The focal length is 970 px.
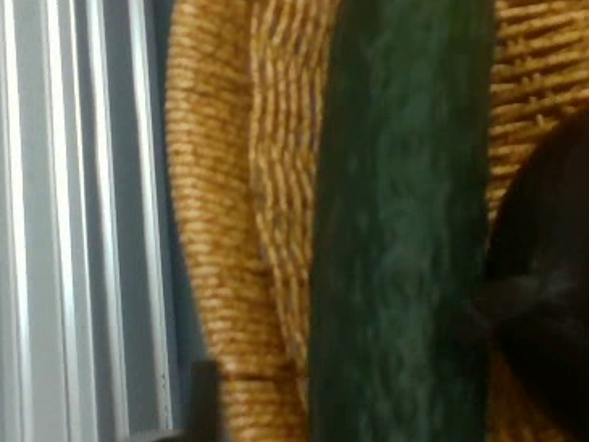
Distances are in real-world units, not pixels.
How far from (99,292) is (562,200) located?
28.6cm

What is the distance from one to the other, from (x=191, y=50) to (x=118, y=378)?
0.238 m

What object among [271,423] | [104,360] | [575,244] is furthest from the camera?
[104,360]

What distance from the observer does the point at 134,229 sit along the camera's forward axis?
1.503 ft

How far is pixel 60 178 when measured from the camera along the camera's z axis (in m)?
0.447

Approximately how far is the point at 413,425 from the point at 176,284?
0.287m

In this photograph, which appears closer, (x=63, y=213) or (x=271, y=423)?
(x=271, y=423)

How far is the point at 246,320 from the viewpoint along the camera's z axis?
0.737 ft

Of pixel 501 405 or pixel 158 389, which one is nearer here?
pixel 501 405

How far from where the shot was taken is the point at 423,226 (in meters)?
0.203

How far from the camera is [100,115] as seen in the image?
18.00 inches

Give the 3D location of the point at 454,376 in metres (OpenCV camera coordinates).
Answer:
(0.032, 0.032, 0.200)

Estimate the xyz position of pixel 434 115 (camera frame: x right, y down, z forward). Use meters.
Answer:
(0.030, -0.022, 0.208)

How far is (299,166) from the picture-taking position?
25.3cm

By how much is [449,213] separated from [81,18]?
0.304 m

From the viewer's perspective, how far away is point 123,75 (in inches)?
18.48

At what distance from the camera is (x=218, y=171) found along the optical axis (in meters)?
0.234

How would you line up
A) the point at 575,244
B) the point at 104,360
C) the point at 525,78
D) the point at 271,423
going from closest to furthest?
the point at 575,244 < the point at 271,423 < the point at 525,78 < the point at 104,360

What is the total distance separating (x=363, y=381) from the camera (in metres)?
0.200

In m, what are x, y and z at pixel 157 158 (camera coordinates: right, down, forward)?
(-0.067, -0.031, 0.476)

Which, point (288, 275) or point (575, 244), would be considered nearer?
point (575, 244)

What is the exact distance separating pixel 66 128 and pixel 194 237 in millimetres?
245

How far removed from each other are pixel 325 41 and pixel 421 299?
0.090 meters
